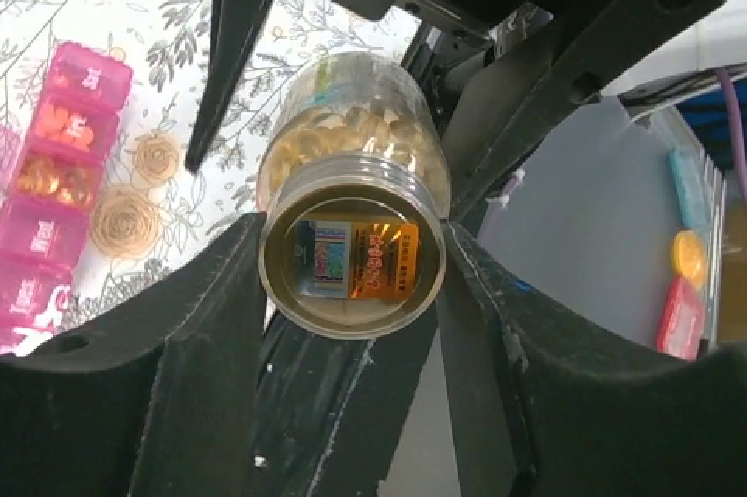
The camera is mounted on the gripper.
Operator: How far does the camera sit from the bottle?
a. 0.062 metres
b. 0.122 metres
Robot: b
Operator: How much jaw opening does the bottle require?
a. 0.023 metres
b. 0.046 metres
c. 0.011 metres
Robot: b
